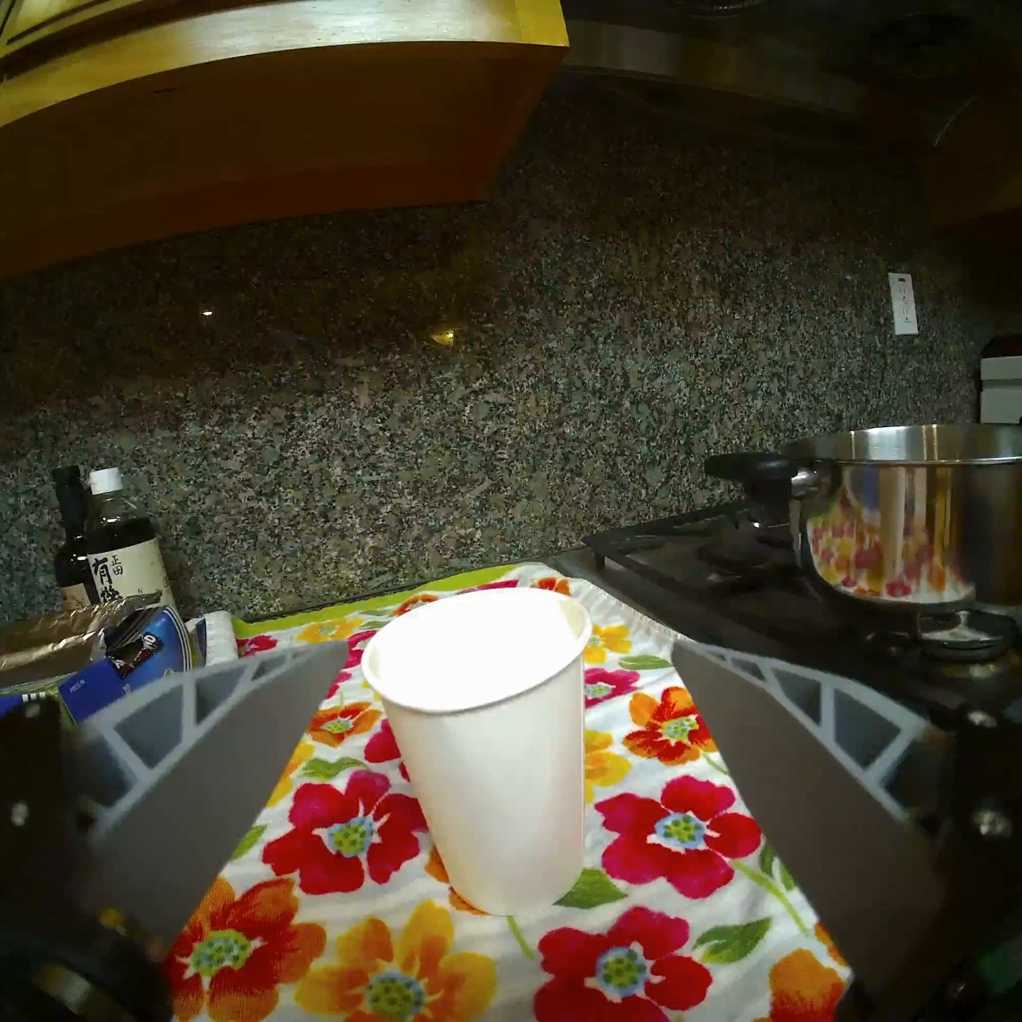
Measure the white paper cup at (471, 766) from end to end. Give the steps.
Actual size: about 12.2 cm
Edges: (467, 900), (478, 591)
Size in the image = sqrt((478 - 467)^2 + (900 - 591)^2) = 309 px
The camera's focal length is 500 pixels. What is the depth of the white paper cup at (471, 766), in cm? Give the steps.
Distance = focal length * actual size / size in the image = 500 * 12.2 / 309 = 19.7 cm
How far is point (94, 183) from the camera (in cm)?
35.5
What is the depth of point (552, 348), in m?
0.63
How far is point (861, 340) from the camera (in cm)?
77.4
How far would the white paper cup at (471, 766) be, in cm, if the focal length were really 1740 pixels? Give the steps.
Distance = focal length * actual size / size in the image = 1740 * 12.2 / 309 = 68.7 cm
